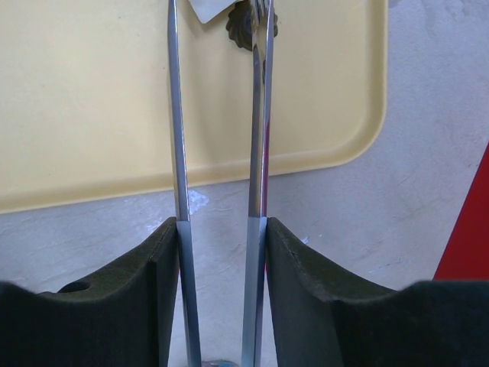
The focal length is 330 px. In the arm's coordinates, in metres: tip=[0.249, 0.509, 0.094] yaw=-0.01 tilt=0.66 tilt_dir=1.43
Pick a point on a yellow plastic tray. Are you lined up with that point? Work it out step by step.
Yellow plastic tray: at (32, 82)
Going straight down, the gripper lands at: (213, 186)
Gap right in the picture ≈ -0.106 m
Gap up in the picture ≈ 0.065 m
Picture right, in the arm's axes = (cos(yaw), sin(yaw)) = (cos(-0.01), sin(-0.01)) = (1.000, -0.010)
Picture up, in the arm's axes = (-sin(yaw), cos(yaw)) = (0.010, 1.000)
Move = gap right · picture right + gap up · picture up = -0.106 · (1.000, -0.010) + 0.065 · (0.010, 1.000) = (-0.105, 0.066) m
New position = tip + move = (0.249, 0.509) + (-0.105, 0.066) = (0.144, 0.575) m
Length of the move = √((-0.105)² + 0.066²) = 0.124 m
Lined up (within 0.02 m)? 0.124 ≥ 0.02, so no
